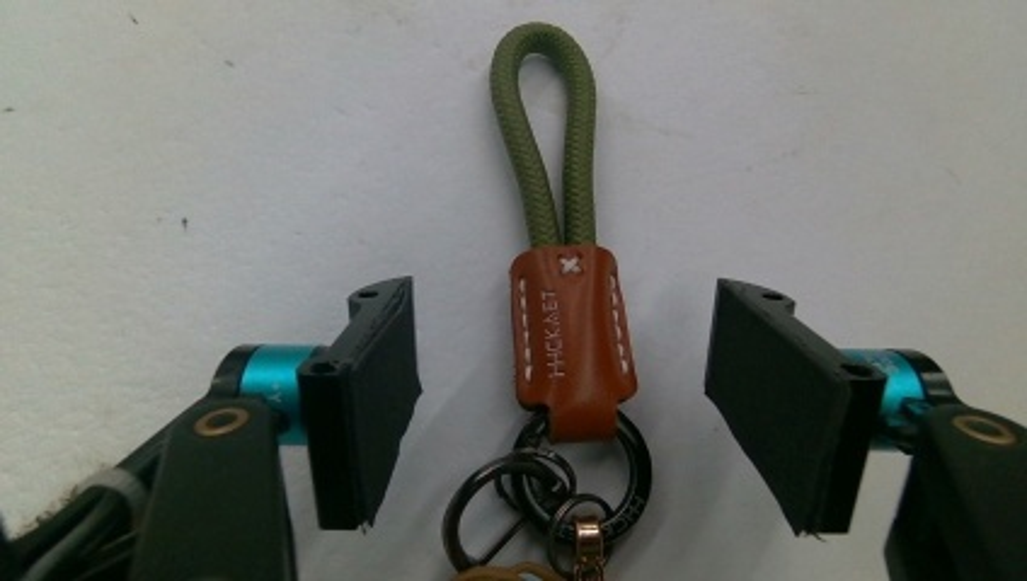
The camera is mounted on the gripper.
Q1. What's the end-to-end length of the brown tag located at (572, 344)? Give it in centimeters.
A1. 3.8 cm.

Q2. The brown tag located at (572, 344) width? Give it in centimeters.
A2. 2.3 cm.

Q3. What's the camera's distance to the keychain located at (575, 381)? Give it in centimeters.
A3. 10.0 cm.

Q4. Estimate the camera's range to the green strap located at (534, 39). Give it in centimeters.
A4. 13.7 cm.

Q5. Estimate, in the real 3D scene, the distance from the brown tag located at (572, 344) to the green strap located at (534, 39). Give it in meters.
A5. 0.084 m.

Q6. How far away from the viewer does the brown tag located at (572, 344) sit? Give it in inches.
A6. 4.0 in.

